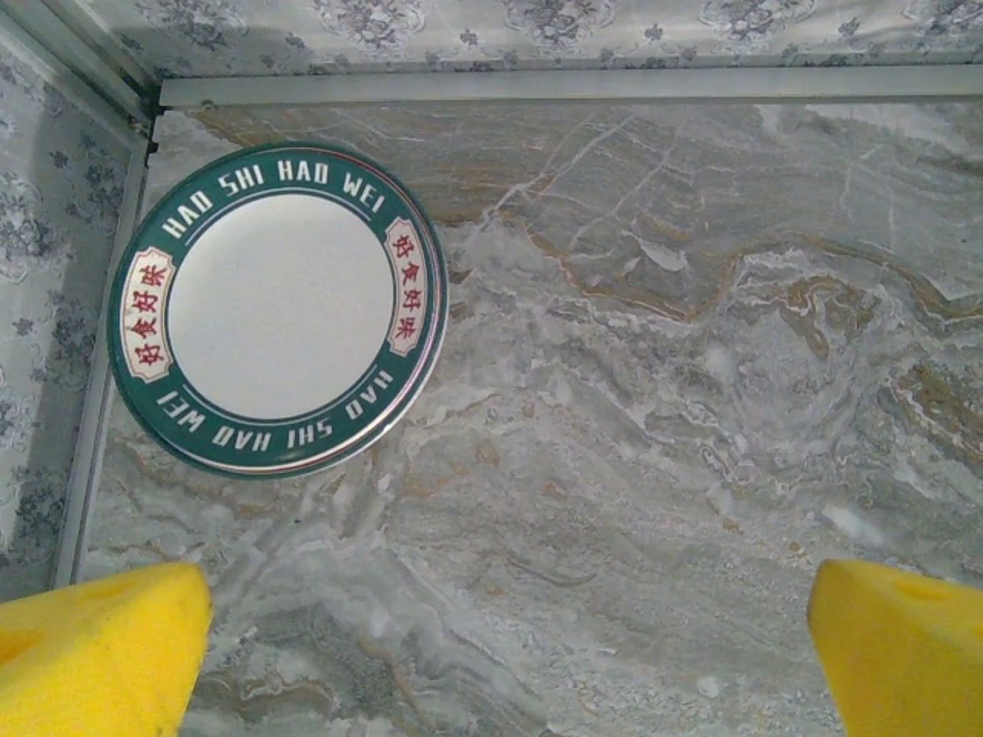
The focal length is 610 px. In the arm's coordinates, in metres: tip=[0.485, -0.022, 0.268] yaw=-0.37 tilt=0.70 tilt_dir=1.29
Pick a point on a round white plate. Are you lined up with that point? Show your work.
Round white plate: at (277, 307)
Going straight down, the gripper lands at: (544, 544)
Offset right in the picture: about -0.148 m
Offset up in the picture: about 0.130 m
Picture right, in the arm's axes = (cos(yaw), sin(yaw)) = (cos(-0.37), sin(-0.37)) = (0.932, -0.362)
Picture up, in the arm's axes = (-sin(yaw), cos(yaw)) = (0.362, 0.932)
Move = offset right * picture right + offset up * picture up = -0.148 * (0.932, -0.362) + 0.130 * (0.362, 0.932) = (-0.091, 0.175) m
Goal = tip + move = (0.485, -0.022) + (-0.091, 0.175) = (0.394, 0.153) m
Length of the move = sqrt((-0.091)^2 + 0.175^2) = 0.197 m
Lined up (within 0.02 m)? 0.197 >= 0.02, so no
